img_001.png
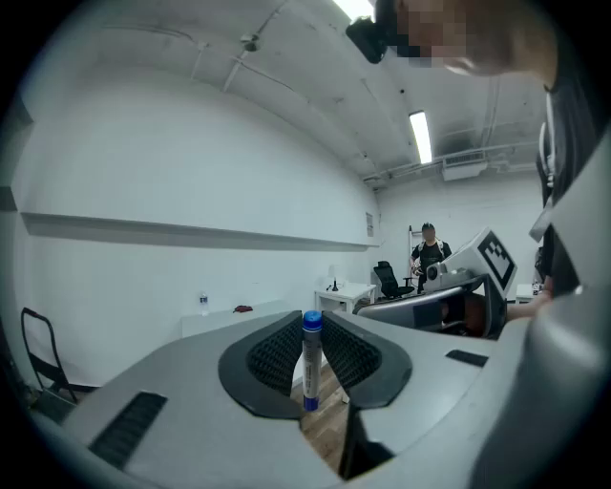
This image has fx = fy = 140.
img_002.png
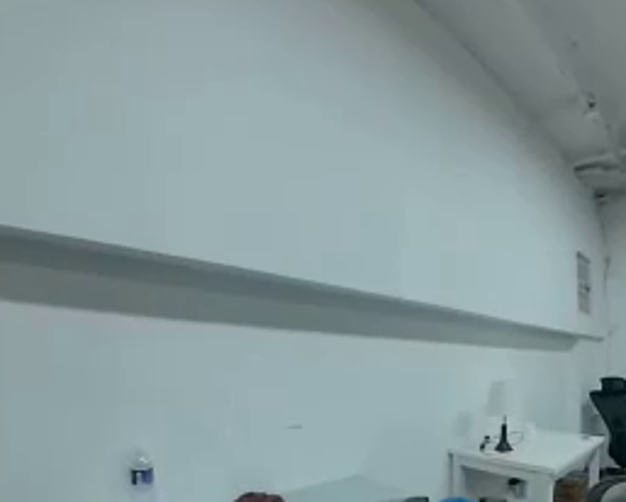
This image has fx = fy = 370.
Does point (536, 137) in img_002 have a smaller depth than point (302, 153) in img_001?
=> no
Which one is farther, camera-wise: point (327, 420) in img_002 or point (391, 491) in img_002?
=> point (327, 420) in img_002
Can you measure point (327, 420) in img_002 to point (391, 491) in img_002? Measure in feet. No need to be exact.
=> 1ft
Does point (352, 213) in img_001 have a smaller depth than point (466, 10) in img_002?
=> no
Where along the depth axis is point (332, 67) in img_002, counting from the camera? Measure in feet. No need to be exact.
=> 4ft
